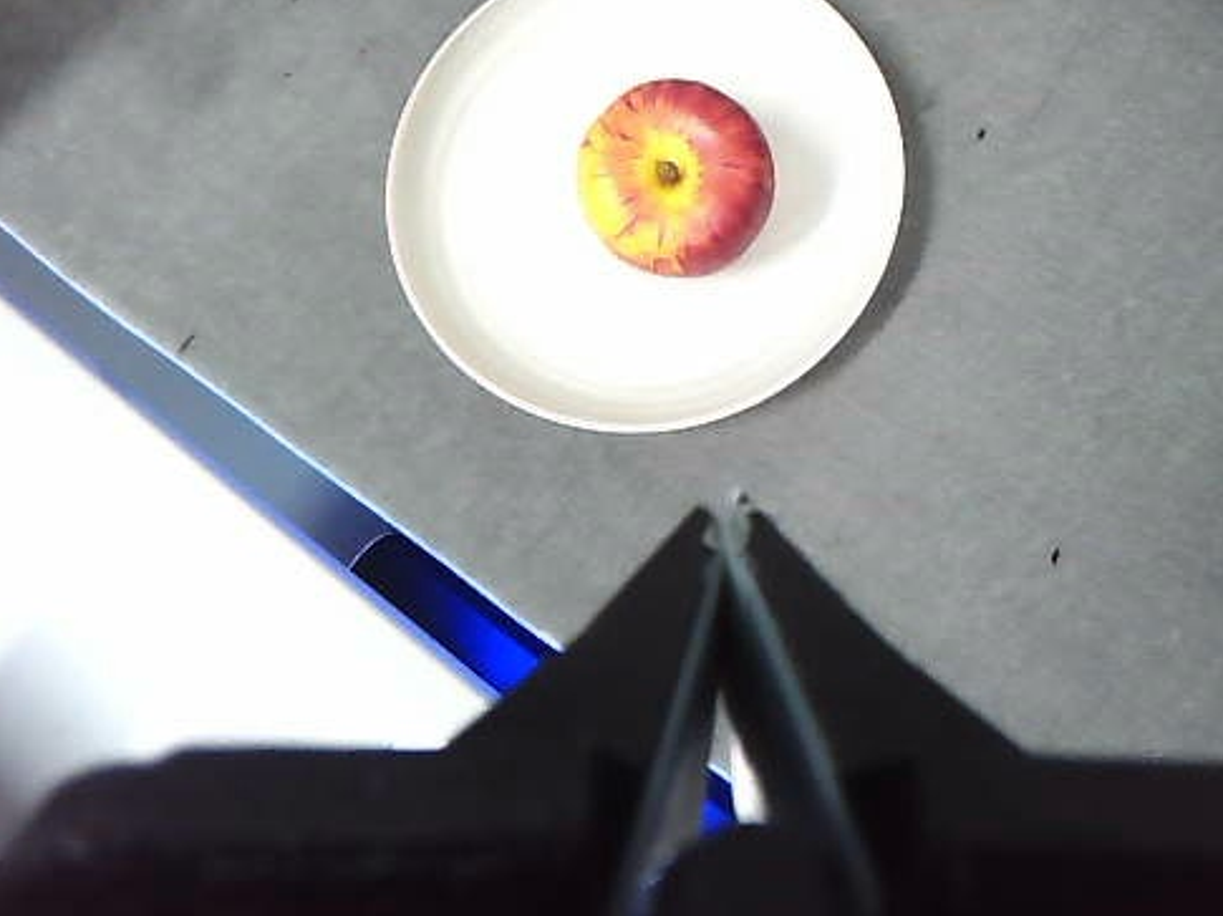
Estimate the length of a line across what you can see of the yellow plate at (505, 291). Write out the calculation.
Actual span: about 19.7 cm
Opposite edges: (389, 186), (901, 186)
Span in pixels = 901 - 389 = 512 px
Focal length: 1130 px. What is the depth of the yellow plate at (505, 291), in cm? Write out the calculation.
Depth = focal length * actual span / span in pixels = 1130 * 19.7 / 512 = 43.5 cm
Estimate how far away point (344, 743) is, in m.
0.399
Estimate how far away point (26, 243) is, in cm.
47.7
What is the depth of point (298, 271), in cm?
46.3
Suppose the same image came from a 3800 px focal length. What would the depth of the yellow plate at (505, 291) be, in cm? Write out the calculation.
Depth = focal length * actual span / span in pixels = 3800 * 19.7 / 512 = 146.2 cm
